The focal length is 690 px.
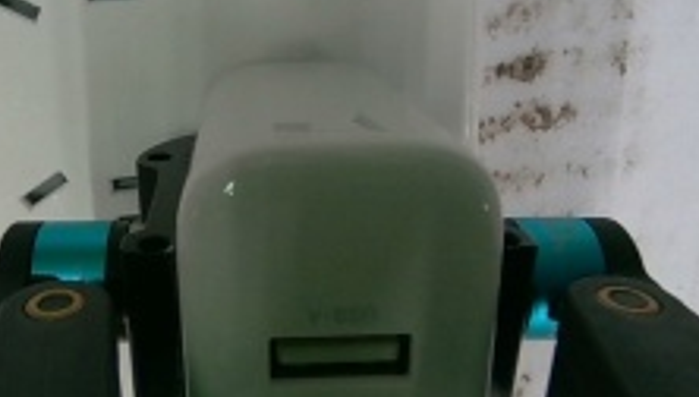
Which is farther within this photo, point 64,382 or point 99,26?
point 99,26

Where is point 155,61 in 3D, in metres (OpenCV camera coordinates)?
(-0.029, -0.021, 0.100)

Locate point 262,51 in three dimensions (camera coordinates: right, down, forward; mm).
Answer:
(-13, -22, 103)

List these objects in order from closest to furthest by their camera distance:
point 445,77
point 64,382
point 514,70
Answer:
point 64,382 < point 445,77 < point 514,70

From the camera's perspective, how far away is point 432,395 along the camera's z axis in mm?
74

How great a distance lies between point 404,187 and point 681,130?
114mm

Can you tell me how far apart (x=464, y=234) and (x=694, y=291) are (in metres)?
0.128

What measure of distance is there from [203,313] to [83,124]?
47mm

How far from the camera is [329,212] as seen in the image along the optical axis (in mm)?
66

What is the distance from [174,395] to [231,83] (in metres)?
0.045

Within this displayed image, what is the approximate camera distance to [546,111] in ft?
0.493

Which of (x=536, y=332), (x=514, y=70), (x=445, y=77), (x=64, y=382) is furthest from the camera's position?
(x=514, y=70)

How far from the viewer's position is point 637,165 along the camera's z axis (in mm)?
160

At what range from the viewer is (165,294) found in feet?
0.256

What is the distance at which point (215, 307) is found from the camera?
67mm

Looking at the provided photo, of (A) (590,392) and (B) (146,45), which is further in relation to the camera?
(B) (146,45)

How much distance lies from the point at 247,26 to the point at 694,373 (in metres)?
0.071

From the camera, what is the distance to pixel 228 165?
0.064m

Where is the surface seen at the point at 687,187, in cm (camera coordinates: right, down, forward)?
(7.3, -0.2, 16.5)

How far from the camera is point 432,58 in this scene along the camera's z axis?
11.1cm

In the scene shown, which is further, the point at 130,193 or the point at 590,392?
the point at 130,193

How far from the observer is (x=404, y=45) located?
0.357 feet

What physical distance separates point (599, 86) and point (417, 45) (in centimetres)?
5.8
